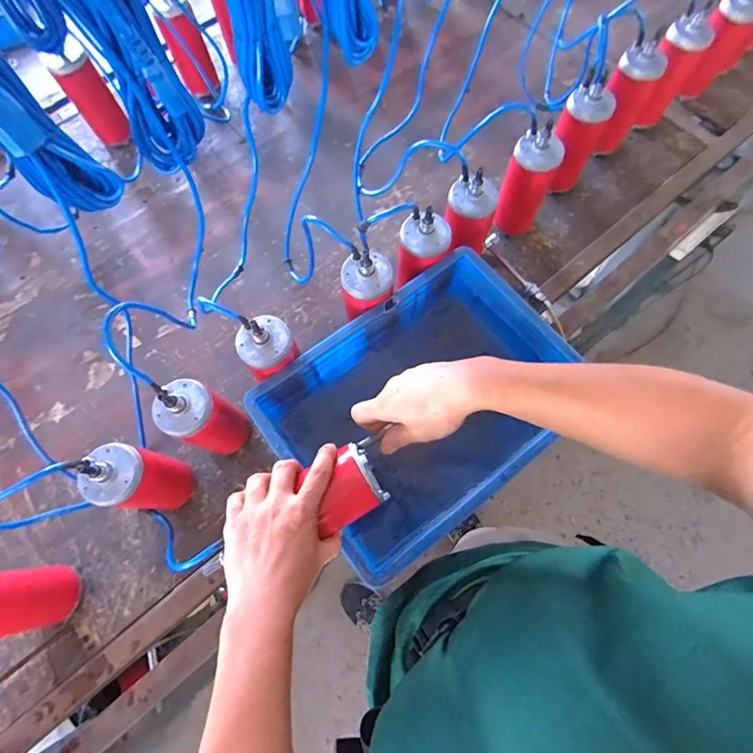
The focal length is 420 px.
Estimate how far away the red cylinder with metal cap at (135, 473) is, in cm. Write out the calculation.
Opposite edges: (77, 473), (194, 485)
Actual size ≈ 16.2 cm
Apparent size = √((194 − 77)² + (485 − 473)²) = 118 px
Distance from the camera = focal length × actual size / apparent size = 420 × 16.2 / 118 = 57.7 cm
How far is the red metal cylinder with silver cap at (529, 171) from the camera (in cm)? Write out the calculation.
Opposite edges: (552, 121), (500, 232)
Actual size ≈ 21.1 cm
Apparent size = √((552 − 500)² + (232 − 121)²) = 123 px
Distance from the camera = focal length × actual size / apparent size = 420 × 21.1 / 123 = 72.0 cm
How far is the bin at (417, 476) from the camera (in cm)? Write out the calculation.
Opposite edges: (279, 457), (516, 291)
Actual size ≈ 42.9 cm
Apparent size = √((516 − 279)² + (457 − 291)²) = 289 px
Distance from the camera = focal length × actual size / apparent size = 420 × 42.9 / 289 = 62.3 cm
